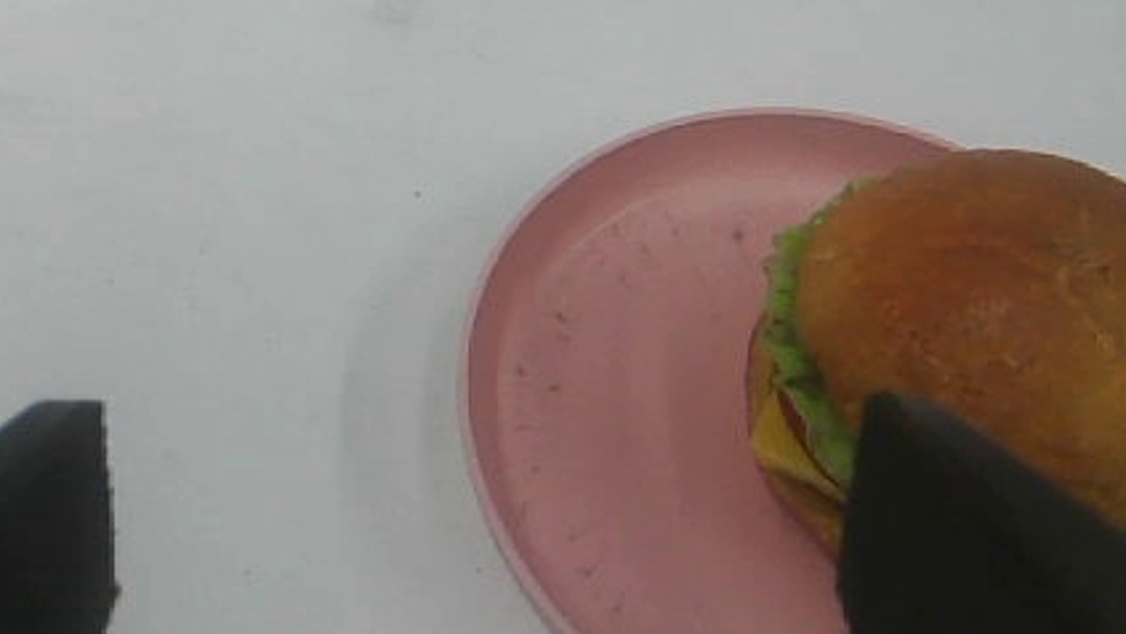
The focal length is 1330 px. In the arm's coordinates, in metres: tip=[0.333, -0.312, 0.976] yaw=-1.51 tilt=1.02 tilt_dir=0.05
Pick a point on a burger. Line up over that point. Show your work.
Burger: at (1010, 323)
Where the gripper would land: below the picture
Error right in the picture ≈ 0.126 m
Error up in the picture ≈ 0.101 m
Picture right, in the arm's axes = (cos(yaw), sin(yaw)) = (cos(-1.51), sin(-1.51)) = (0.061, -0.998)
Picture up, in the arm's axes = (-sin(yaw), cos(yaw)) = (0.998, 0.061)
Move = error right * picture right + error up * picture up = 0.126 * (0.061, -0.998) + 0.101 * (0.998, 0.061) = (0.108, -0.120) m
New position = tip + move = (0.333, -0.312) + (0.108, -0.120) = (0.441, -0.432) m
Distance to move = sqrt(0.108^2 + (-0.120)^2) = 0.161 m
Lined up to begin with (within 0.02 m)? 0.161 >= 0.02, so no
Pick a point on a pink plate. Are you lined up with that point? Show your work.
Pink plate: at (624, 427)
Where the gripper would land: below the picture
Error right in the picture ≈ 0.055 m
Error up in the picture ≈ 0.122 m
Picture right, in the arm's axes = (cos(yaw), sin(yaw)) = (cos(-1.51), sin(-1.51)) = (0.061, -0.998)
Picture up, in the arm's axes = (-sin(yaw), cos(yaw)) = (0.998, 0.061)
Move = error right * picture right + error up * picture up = 0.055 * (0.061, -0.998) + 0.122 * (0.998, 0.061) = (0.125, -0.047) m
New position = tip + move = (0.333, -0.312) + (0.125, -0.047) = (0.458, -0.359) m
Distance to move = sqrt(0.125^2 + (-0.047)^2) = 0.134 m
Lined up (within 0.02 m)? 0.134 >= 0.02, so no
